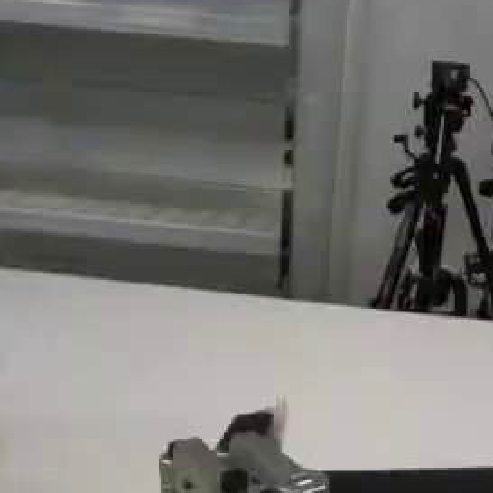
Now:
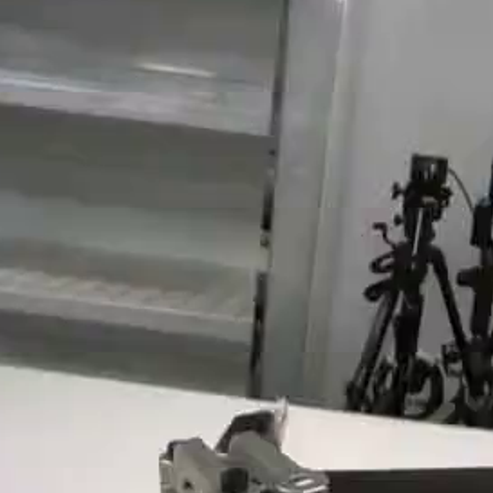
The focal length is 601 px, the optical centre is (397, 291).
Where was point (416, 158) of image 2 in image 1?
[437, 65]
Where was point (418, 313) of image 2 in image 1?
[441, 224]
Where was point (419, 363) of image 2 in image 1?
[443, 275]
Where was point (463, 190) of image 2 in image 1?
[484, 99]
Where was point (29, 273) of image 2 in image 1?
[58, 196]
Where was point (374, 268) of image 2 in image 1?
[396, 182]
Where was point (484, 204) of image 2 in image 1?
out of view
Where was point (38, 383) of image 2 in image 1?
[86, 291]
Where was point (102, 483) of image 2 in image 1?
[157, 373]
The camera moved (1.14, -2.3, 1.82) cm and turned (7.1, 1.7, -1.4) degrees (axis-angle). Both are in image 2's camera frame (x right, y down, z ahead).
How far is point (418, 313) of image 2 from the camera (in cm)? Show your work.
Same point in image 1: (441, 224)
Lens distortion: small
Without the rotation = (441, 224) rotated by (-7.1, -1.7, 1.4) degrees = (424, 300)
Parallax in y = 300 - 313 = -13 px
Pixels from centre = 300 - 291 = 9 px
Depth = (focal length * move down - pixels from centre * move ahead) / parallax = (601 * (-2.3) - 9 * 1.82) / (-13) = (-1382.3 - 16.38) / (-13) = -1398.68 / (-13) = 107.6 cm
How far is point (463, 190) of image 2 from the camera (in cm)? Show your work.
Same point in image 1: (484, 99)
Lens distortion: small
Without the rotation = (484, 99) rotated by (-7.1, -1.7, 1.4) degrees = (467, 181)
Parallax in y = 181 - 190 = -9 px, too small to triangulate
Depth by eye ~ 155.4 cm
